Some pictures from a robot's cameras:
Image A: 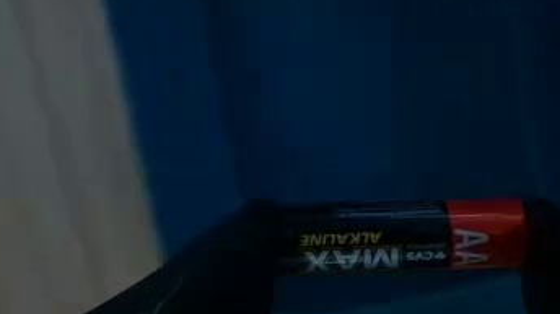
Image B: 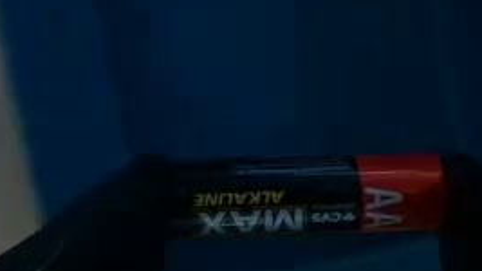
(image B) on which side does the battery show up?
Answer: Right.
